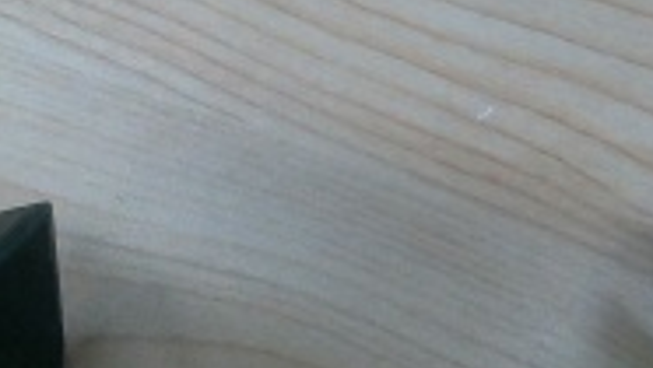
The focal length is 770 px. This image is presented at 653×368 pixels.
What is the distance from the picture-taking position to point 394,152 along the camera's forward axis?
0.388 feet

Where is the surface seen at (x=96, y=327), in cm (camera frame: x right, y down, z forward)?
(-3.2, 2.0, 10.3)

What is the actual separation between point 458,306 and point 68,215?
0.058m

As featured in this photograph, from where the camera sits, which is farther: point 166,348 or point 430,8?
point 430,8

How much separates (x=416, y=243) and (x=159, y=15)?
0.059 meters

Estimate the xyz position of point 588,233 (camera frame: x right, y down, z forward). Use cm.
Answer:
(3.8, 0.7, 11.3)

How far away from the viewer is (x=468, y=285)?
0.355ft

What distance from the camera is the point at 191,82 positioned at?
0.124 metres

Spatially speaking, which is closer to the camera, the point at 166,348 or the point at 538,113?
the point at 166,348

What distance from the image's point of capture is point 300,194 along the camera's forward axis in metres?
0.114

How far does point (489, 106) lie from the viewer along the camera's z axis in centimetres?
12.3

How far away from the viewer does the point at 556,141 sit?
0.394ft

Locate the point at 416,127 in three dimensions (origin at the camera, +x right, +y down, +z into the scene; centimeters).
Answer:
(1.4, -0.9, 12.1)

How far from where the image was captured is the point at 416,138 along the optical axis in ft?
0.393

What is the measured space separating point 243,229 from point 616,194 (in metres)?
0.056

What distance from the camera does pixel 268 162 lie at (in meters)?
0.117

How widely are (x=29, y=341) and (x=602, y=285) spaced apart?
0.076 metres

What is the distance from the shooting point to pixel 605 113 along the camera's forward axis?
123mm
